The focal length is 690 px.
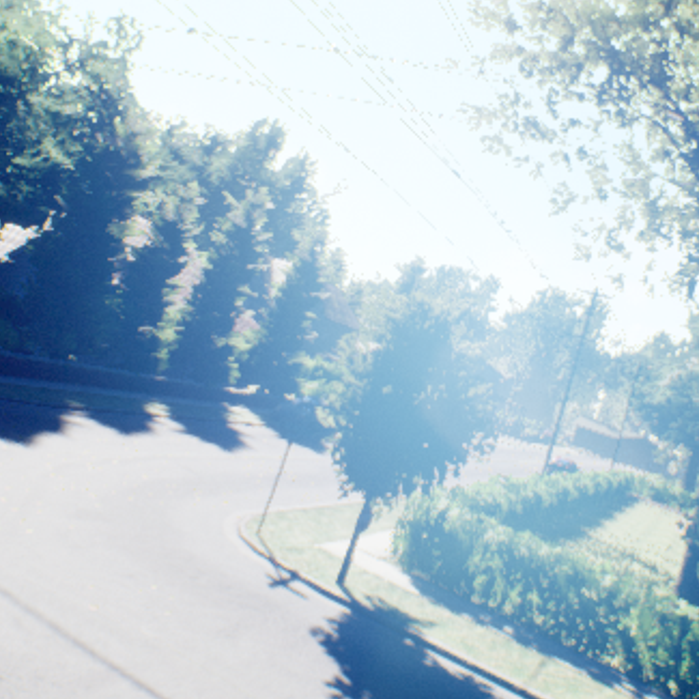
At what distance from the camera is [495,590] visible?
16.1m

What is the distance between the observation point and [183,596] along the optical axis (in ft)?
41.1

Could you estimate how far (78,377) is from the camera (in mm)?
28664

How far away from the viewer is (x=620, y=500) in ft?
181

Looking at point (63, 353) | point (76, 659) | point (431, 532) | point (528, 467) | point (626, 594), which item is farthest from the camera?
point (528, 467)

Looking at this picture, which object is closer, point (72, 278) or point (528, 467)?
point (72, 278)

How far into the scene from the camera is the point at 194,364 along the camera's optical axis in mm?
35151

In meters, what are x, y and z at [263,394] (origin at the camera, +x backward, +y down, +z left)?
(-39.26, 2.05, 4.29)

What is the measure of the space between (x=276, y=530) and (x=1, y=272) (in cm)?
3030

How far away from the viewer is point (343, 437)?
1528cm

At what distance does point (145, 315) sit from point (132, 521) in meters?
18.1

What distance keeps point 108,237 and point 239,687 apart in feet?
70.7

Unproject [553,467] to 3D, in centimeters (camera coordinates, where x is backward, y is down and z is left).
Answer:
(-5567, 915, -1672)

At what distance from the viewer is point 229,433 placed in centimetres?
2902

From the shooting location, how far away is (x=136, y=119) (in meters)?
28.5

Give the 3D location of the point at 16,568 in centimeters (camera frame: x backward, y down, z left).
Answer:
(-1176, 305, 475)

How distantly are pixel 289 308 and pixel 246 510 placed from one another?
23.0 m

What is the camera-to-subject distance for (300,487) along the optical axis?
920 inches

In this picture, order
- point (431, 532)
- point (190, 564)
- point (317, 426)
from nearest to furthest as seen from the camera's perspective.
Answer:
point (190, 564) < point (431, 532) < point (317, 426)

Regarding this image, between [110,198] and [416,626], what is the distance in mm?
21058

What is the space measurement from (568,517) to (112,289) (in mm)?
25321

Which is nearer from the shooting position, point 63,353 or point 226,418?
point 63,353

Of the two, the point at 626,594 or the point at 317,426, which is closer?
the point at 626,594
